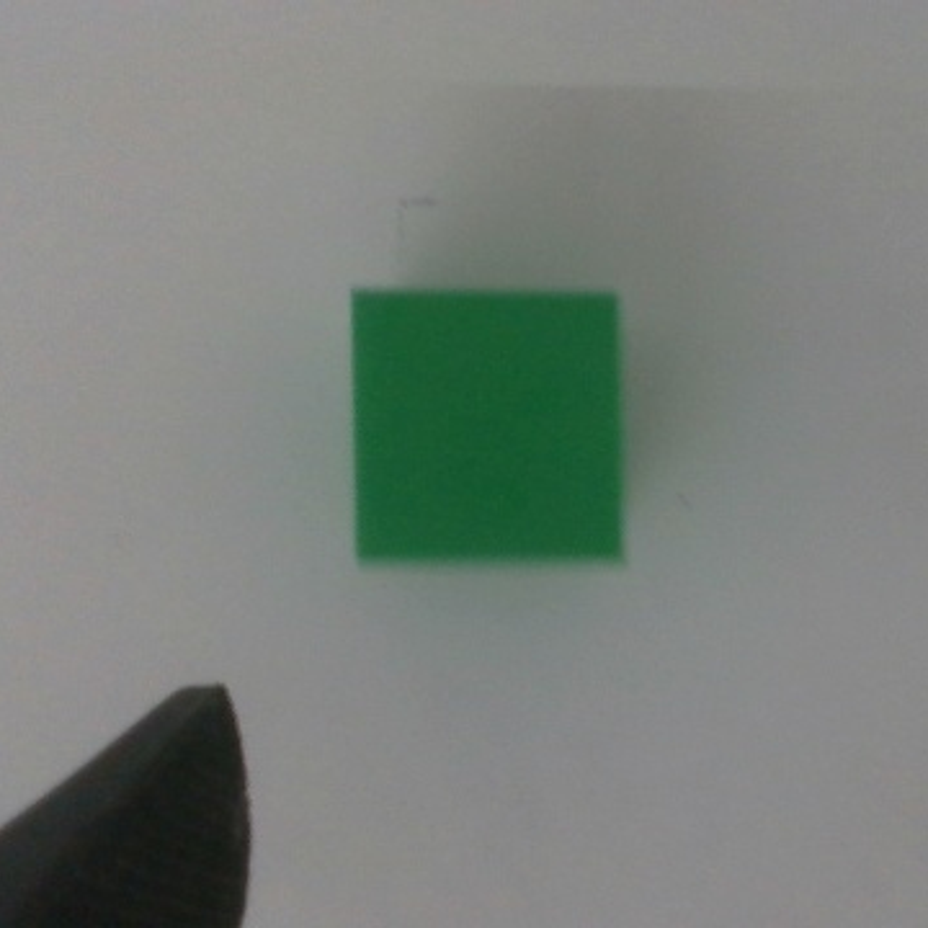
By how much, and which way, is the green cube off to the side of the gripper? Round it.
The TCP must translate sideways to align with the green cube, by 2 centimeters left.
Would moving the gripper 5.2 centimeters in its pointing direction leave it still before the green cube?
yes
